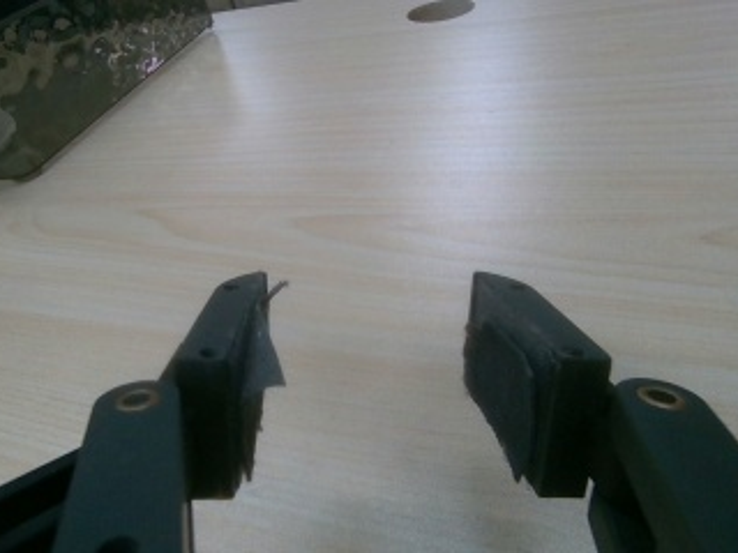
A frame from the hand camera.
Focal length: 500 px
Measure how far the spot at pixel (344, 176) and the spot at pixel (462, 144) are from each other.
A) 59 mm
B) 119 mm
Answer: A
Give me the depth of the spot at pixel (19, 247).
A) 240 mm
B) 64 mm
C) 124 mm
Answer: A
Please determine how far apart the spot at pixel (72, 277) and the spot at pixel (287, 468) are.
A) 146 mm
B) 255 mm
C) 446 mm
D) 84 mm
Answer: A
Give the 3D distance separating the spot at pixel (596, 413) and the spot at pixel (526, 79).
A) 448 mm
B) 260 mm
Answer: B
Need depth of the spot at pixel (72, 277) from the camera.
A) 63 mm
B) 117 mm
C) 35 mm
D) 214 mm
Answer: D
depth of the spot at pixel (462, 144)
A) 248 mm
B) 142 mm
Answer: A
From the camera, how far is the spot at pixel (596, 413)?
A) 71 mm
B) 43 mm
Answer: A
